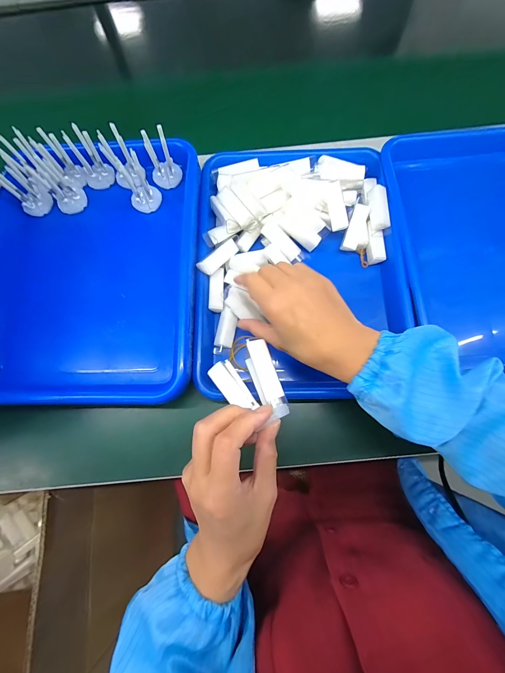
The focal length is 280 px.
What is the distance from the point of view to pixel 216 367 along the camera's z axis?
28.0cm

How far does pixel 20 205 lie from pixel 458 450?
54.3 cm

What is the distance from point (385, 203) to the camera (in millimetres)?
353

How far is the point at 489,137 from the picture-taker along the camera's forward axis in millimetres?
383

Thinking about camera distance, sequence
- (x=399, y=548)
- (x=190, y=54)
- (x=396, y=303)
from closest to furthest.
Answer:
(x=399, y=548) → (x=396, y=303) → (x=190, y=54)

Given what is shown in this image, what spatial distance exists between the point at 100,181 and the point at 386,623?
1.696ft

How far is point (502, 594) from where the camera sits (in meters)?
0.17

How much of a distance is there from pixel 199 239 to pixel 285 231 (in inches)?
4.30

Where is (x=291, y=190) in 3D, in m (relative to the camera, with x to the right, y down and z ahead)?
(0.049, -0.183, 0.354)

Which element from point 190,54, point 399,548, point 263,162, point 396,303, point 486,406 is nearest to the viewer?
point 486,406

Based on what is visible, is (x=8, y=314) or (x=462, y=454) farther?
(x=8, y=314)

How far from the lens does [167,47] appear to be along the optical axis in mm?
1780

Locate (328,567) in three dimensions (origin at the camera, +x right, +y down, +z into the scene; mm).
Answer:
(62, 188, 231)

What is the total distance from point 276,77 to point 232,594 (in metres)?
2.75

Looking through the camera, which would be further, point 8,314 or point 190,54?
point 190,54

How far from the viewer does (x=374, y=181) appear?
372 mm

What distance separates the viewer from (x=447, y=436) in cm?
21.9

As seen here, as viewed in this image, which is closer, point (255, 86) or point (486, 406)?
point (486, 406)

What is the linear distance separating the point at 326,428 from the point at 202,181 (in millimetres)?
371

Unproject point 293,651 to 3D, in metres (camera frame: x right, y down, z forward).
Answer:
(0.026, 0.199, 0.179)

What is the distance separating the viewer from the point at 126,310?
414 millimetres

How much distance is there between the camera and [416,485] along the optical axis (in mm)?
316

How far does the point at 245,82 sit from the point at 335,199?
239.4 centimetres
